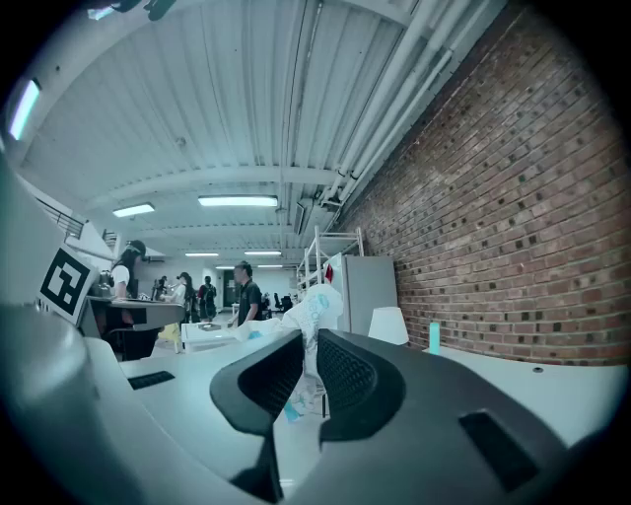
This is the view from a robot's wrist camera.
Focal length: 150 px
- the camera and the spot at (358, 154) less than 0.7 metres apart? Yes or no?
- no
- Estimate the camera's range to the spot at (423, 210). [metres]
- 1.014 metres
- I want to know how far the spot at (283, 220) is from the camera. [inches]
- 136.6 inches
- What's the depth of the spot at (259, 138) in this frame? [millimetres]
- 1435 millimetres
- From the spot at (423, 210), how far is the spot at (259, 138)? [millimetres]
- 1868 millimetres
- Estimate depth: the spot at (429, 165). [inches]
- 35.1 inches
